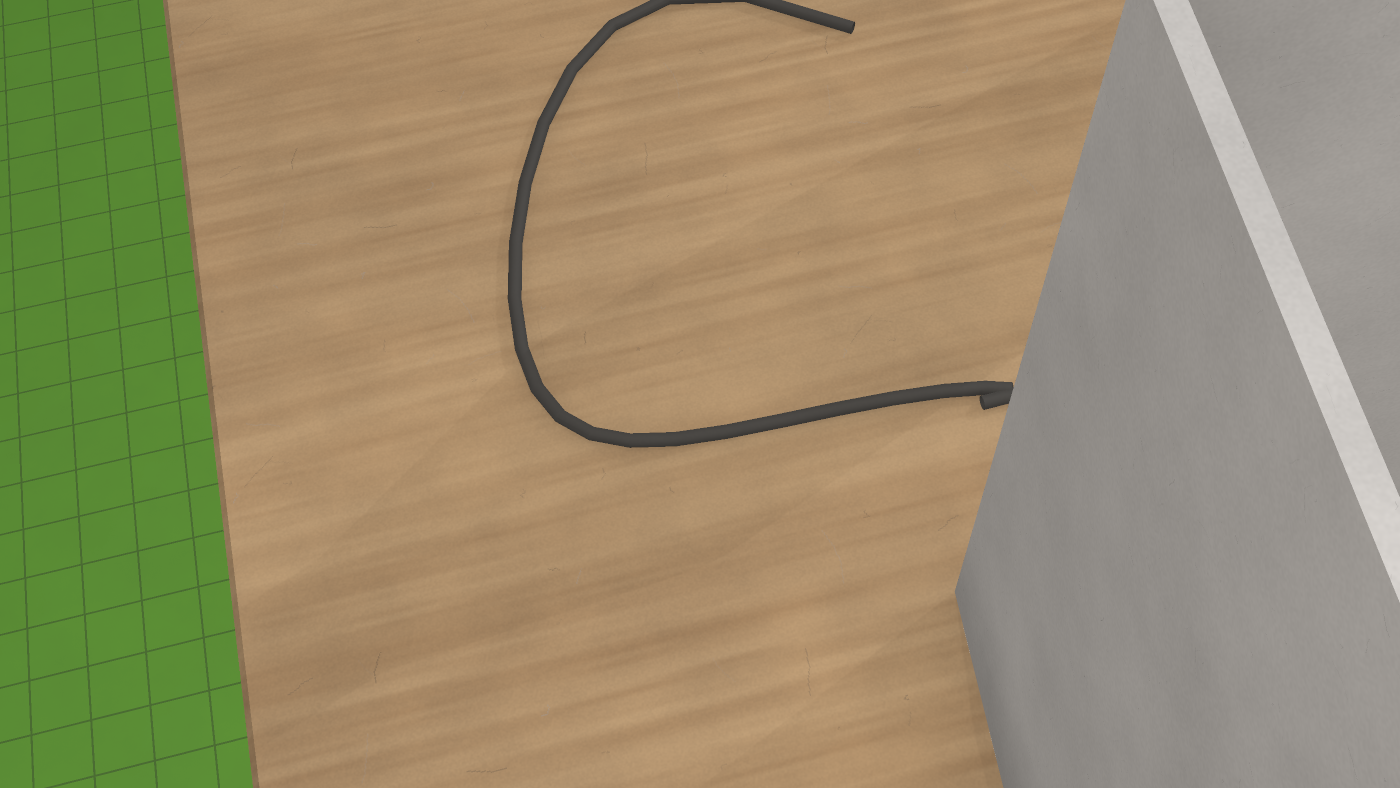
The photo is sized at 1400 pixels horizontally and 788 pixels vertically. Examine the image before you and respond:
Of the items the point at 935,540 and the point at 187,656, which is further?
the point at 187,656

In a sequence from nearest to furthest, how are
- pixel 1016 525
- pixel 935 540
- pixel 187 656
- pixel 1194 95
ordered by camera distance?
pixel 1194 95
pixel 1016 525
pixel 935 540
pixel 187 656

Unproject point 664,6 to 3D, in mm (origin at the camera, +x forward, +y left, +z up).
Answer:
(517, 12, 129)

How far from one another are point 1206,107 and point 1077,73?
0.31 meters

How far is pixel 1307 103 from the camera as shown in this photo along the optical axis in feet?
0.80

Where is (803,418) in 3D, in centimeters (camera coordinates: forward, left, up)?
(43.1, -2.9, -0.7)

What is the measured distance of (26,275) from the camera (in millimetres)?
1307

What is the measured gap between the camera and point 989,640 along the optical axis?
0.37 meters

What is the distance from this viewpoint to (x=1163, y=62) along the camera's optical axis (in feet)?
0.70

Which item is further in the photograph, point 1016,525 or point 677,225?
point 677,225

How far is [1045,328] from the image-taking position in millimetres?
289

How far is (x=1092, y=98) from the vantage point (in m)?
0.49

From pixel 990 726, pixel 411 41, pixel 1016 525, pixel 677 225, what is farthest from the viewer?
pixel 411 41

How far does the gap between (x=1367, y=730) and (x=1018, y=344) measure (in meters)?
0.27

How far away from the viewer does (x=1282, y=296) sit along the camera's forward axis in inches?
7.42

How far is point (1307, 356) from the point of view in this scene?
0.18m

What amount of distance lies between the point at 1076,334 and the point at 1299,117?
51mm

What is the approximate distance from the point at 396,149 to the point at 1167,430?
317mm

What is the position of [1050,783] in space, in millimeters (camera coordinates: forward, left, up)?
(332, -75, -84)

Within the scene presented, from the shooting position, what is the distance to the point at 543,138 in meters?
0.49

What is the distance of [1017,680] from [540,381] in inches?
6.40

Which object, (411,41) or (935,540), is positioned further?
(411,41)

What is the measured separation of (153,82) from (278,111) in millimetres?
1007
